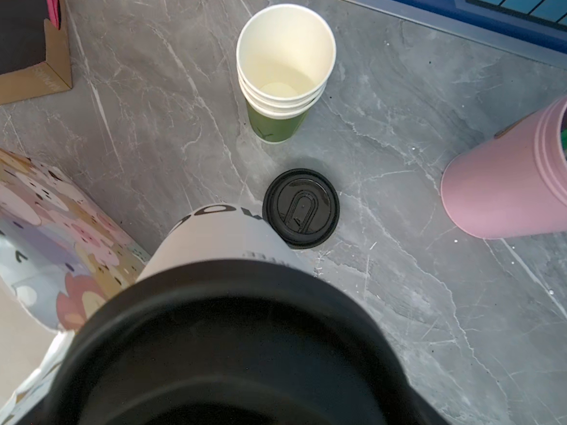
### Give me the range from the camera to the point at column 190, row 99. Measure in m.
0.425 meters

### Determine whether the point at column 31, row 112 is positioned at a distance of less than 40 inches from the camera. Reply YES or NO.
YES

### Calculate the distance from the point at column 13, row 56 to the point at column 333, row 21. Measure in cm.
42.9 centimeters

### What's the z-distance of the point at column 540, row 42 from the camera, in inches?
20.0 inches

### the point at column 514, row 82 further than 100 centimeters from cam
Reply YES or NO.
NO

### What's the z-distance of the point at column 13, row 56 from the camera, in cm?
36.5 centimeters

